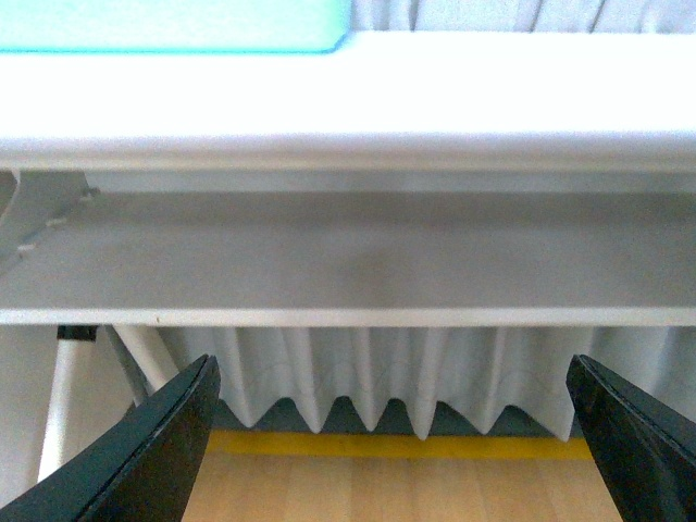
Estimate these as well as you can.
Which is closer: the spot at x=650, y=442, the spot at x=246, y=486?
The spot at x=650, y=442

Relative to the camera, is the spot at x=648, y=500 farther off than the spot at x=270, y=504? Return a boolean.
False

How much farther from the camera is the spot at x=491, y=487 than the spot at x=462, y=27?
Roughly 27.8 cm

Give an estimate of the distance between the spot at x=462, y=27 and the spot at x=650, y=442.
Roughly 53.6 cm

How far is the spot at x=386, y=439 from the spot at x=246, y=486?
Roughly 27.7 cm

Report the point-to-point distance between the spot at x=491, y=487 and the spot at x=270, y=504.
Roughly 40.0 cm

